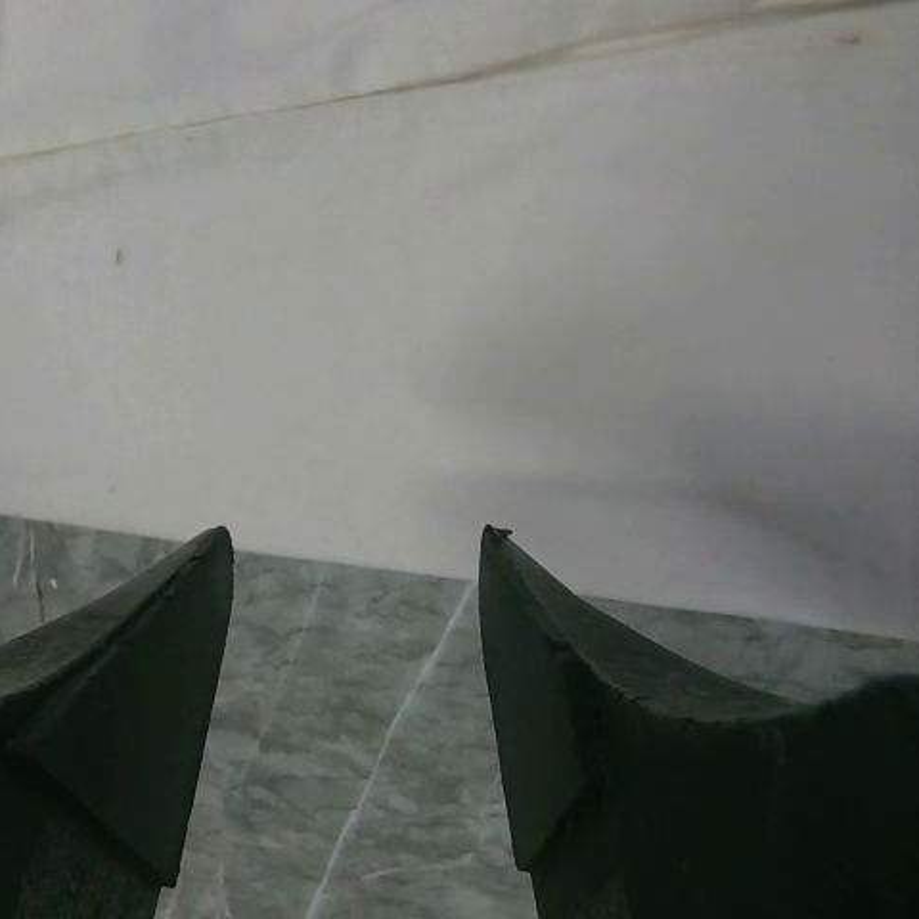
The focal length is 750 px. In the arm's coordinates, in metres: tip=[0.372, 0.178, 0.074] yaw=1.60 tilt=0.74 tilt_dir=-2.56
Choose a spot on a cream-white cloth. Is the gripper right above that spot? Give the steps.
Cream-white cloth: at (628, 307)
Going straight down, the gripper lands at: (454, 475)
Offset right in the image ≈ 0.040 m
Offset up in the image ≈ 0.045 m
Image right, in the arm's axes = (cos(yaw), sin(yaw)) = (cos(1.60), sin(1.60)) = (-0.029, 1.000)
Image up, in the arm's axes = (-sin(yaw), cos(yaw)) = (-1.000, -0.029)
Move = offset right * image right + offset up * image up = 0.040 * (-0.029, 1.000) + 0.045 * (-1.000, -0.029) = (-0.046, 0.039) m
New position = tip + move = (0.372, 0.178) + (-0.046, 0.039) = (0.326, 0.217) m
Distance to move = sqrt((-0.046)^2 + 0.039^2) = 0.060 m
Lined up (within 0.02 m)? 0.060 >= 0.02, so no
